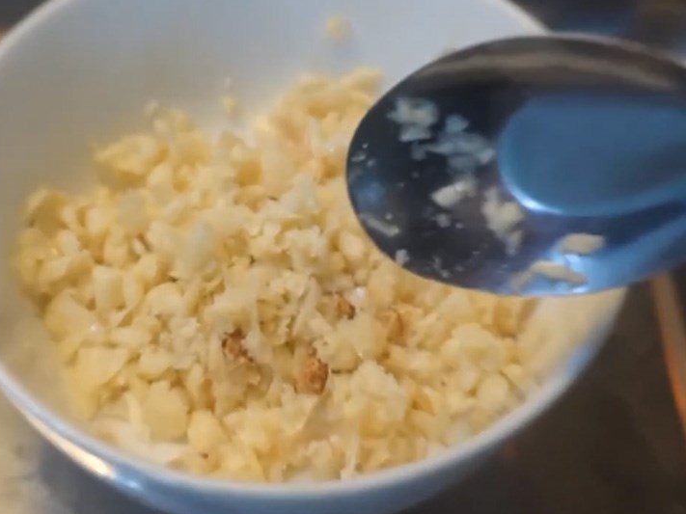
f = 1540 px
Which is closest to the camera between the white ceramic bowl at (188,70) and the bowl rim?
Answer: The bowl rim
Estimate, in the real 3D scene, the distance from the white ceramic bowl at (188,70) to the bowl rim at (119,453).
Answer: 4.0 inches
